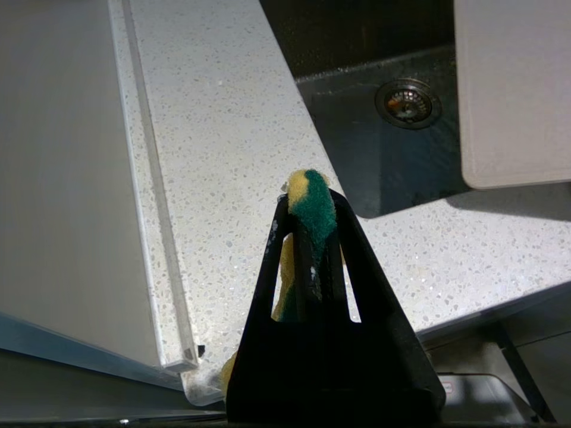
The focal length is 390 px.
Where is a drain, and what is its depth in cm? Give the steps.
Pixel: (408, 104)
Endpoints: (375, 104), (440, 104)
Span in the image = 440 − 375 = 65 px
True span ≈ 11.9 cm
Depth = focal length × true span / span in the image = 390 × 11.9 / 65 = 71.4 cm
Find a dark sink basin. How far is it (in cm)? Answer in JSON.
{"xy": [369, 49], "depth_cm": 69.9}
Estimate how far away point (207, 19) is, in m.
0.468
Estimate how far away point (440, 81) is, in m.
0.723
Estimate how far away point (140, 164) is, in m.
0.354
